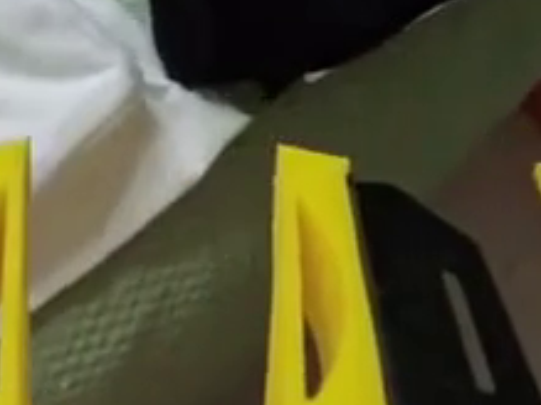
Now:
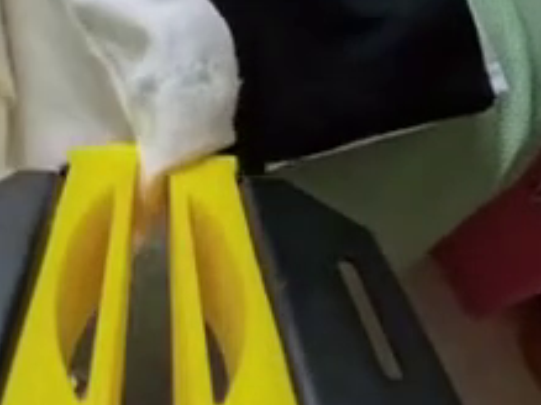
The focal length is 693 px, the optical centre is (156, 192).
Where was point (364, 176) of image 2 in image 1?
[436, 46]
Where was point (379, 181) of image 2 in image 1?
[454, 44]
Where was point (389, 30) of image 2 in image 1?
out of view
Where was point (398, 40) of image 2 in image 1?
out of view
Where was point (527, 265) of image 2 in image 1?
out of view
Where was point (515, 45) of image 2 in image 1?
out of view
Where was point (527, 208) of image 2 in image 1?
out of view
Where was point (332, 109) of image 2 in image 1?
out of view
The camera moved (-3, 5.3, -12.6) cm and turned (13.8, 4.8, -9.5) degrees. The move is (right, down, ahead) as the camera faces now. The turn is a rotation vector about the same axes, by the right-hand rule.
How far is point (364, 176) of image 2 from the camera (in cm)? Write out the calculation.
Match in image 1: (436, 46)
Lens distortion: too large to triangulate
Depth by eye ≈ 57.7 cm
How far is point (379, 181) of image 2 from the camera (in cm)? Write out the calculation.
Match in image 1: (454, 44)
Lens distortion: too large to triangulate
Depth by eye ≈ 58.8 cm
